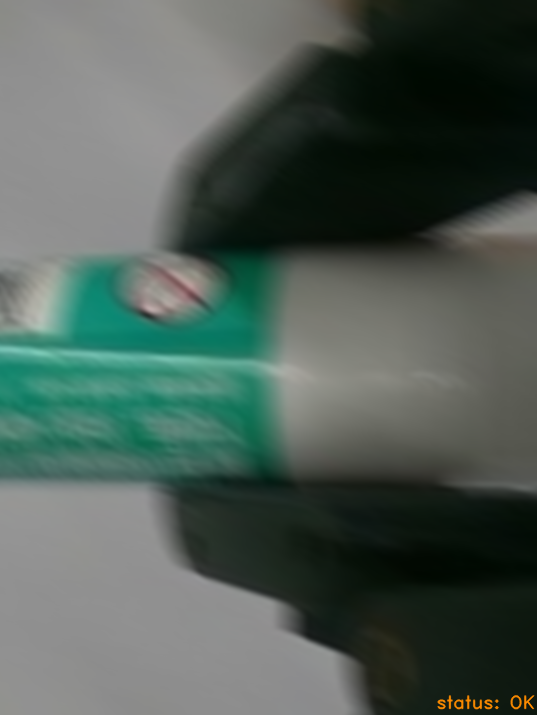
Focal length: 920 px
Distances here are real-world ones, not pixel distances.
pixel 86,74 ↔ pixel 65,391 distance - 18 cm.
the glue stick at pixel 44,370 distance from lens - 8 cm.
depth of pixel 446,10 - 6 cm.
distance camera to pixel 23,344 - 8 cm.
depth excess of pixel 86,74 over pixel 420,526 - 18 cm.
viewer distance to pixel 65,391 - 8 cm.
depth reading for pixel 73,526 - 21 cm.
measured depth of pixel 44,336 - 8 cm.
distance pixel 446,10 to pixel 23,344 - 5 cm.
